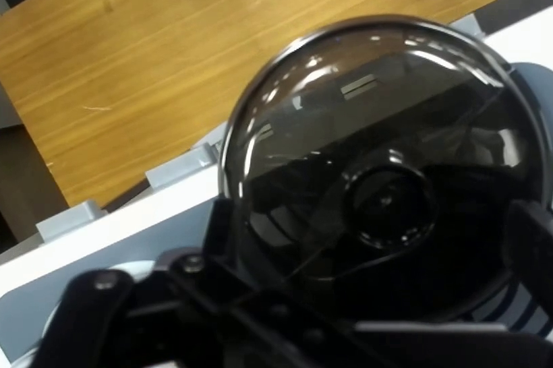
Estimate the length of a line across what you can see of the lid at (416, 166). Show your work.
Physical size: about 11.7 cm
Endpoints: (220, 165), (550, 168)
Size in pixels = sqrt((550 - 220)^2 + (168 - 165)^2) = 330 px
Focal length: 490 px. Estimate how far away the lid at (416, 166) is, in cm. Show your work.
Distance from the camera = focal length * physical size / size in pixels = 490 * 11.7 / 330 = 17.4 cm
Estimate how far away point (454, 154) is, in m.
0.173
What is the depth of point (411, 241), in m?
0.180
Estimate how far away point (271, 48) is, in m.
0.695
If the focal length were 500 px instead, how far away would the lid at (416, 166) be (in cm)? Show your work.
Distance from the camera = focal length * physical size / size in pixels = 500 * 11.7 / 330 = 17.7 cm
